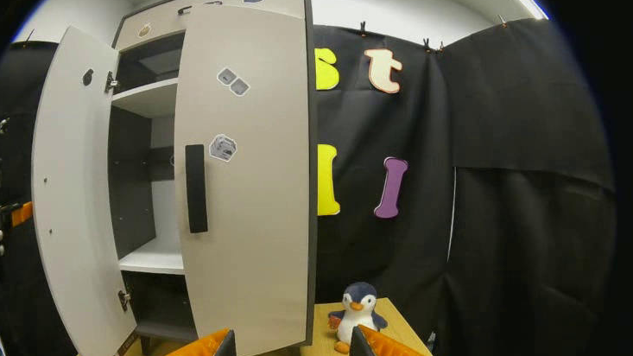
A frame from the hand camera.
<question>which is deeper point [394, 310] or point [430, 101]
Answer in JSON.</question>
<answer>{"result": "point [430, 101]"}</answer>
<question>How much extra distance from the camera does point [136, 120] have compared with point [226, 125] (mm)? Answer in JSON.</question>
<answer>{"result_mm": 217}</answer>
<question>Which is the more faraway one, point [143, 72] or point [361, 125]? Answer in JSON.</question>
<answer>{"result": "point [361, 125]"}</answer>
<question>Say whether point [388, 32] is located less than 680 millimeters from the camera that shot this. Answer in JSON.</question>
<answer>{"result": false}</answer>
